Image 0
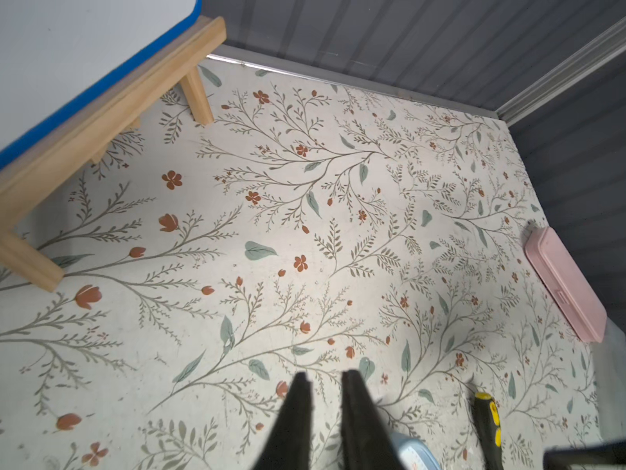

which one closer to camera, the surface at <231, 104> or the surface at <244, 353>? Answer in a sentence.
Out of the surface at <231, 104> and the surface at <244, 353>, closest to the camera is the surface at <244, 353>.
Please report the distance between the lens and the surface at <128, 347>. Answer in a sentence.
The scene depth at the surface at <128, 347> is 199 mm.
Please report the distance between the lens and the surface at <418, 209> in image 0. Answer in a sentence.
Measured from the camera, the surface at <418, 209> in image 0 is 382 mm away.
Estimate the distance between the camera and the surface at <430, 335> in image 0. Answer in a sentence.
The depth of the surface at <430, 335> in image 0 is 322 mm.
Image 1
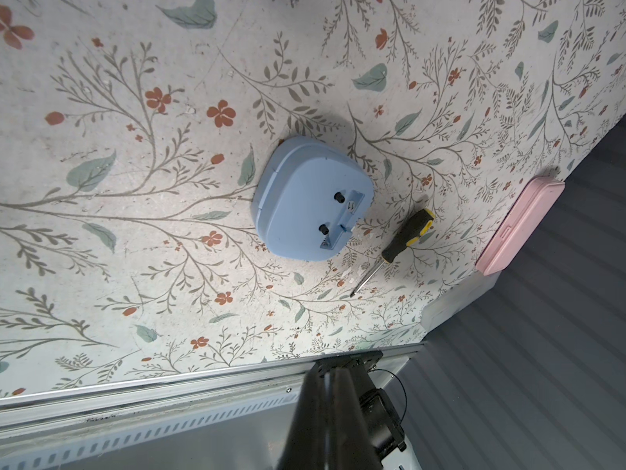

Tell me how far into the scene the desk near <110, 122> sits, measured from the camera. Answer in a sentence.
Judging by eye, the desk near <110, 122> is 152 mm from the camera.
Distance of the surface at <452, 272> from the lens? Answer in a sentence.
In camera coordinates, the surface at <452, 272> has a depth of 512 mm.
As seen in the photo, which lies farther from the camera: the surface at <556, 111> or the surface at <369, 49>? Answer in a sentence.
Between the surface at <556, 111> and the surface at <369, 49>, the one lying at greater depth is the surface at <556, 111>.
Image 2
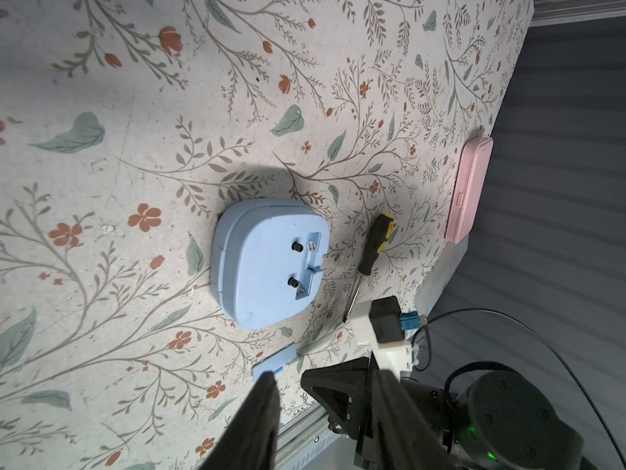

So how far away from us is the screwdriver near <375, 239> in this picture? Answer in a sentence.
The image puts the screwdriver near <375, 239> at a depth of 332 mm.
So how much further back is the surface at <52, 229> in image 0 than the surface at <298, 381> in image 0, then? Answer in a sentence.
Relative to the camera, the surface at <52, 229> in image 0 is deeper than the surface at <298, 381> in image 0 by 115 mm.
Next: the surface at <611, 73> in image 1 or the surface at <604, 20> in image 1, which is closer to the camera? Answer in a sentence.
Comparing the surface at <611, 73> in image 1 and the surface at <604, 20> in image 1, the smaller distance from the camera belongs to the surface at <604, 20> in image 1.
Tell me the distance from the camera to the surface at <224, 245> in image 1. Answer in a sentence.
The z-distance from the camera to the surface at <224, 245> in image 1 is 234 mm.
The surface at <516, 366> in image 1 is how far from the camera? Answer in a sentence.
The surface at <516, 366> in image 1 sits 555 mm from the camera.
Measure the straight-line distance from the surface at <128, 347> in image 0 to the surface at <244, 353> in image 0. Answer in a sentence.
As the crow flies, the surface at <128, 347> in image 0 to the surface at <244, 353> in image 0 is 85 mm.
